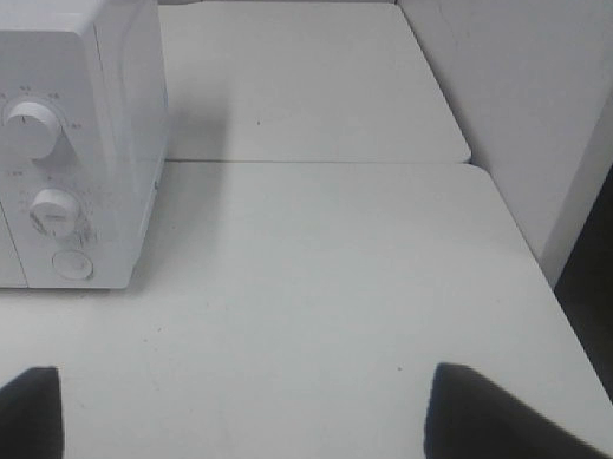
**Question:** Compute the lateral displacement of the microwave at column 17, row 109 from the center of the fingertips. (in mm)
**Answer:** left 153 mm

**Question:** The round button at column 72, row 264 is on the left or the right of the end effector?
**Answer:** left

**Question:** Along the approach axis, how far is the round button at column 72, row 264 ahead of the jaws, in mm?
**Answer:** 385 mm

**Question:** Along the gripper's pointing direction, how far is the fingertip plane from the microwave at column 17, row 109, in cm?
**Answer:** 32.8 cm

